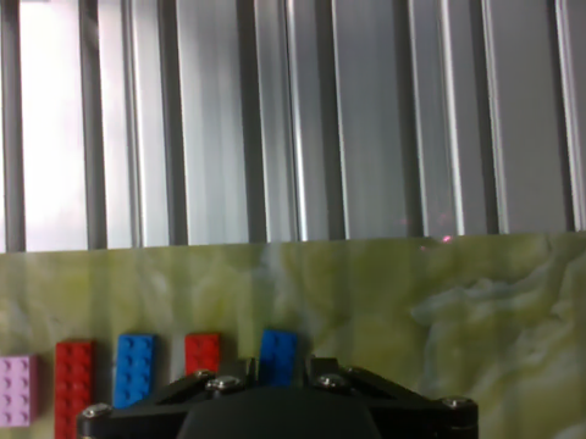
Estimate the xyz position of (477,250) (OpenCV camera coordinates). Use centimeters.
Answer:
(9.2, 1.6, 27.7)

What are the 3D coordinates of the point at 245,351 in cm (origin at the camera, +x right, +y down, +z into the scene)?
(-2.3, 6.5, 27.1)

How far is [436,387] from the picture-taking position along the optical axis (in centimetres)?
27.3

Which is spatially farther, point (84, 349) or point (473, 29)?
point (473, 29)

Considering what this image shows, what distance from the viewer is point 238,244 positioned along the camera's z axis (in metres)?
0.27

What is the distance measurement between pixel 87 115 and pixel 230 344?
0.444 ft

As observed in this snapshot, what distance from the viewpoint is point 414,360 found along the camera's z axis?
27.3 cm

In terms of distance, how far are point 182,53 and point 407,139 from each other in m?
0.12

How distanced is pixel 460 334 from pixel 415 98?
0.12m

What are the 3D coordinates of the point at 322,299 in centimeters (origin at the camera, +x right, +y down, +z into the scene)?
(1.5, 4.0, 27.4)

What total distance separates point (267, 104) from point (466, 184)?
0.11m

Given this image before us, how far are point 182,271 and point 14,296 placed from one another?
0.270 ft

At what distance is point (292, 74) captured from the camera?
280 millimetres

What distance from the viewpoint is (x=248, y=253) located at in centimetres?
27.4

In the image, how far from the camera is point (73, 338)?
10.61 inches

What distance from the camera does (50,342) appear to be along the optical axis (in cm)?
26.9

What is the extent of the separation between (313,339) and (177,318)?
0.07 m

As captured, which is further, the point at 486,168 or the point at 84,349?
the point at 486,168

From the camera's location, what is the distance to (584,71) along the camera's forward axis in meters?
0.28

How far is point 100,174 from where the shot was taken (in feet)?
0.91
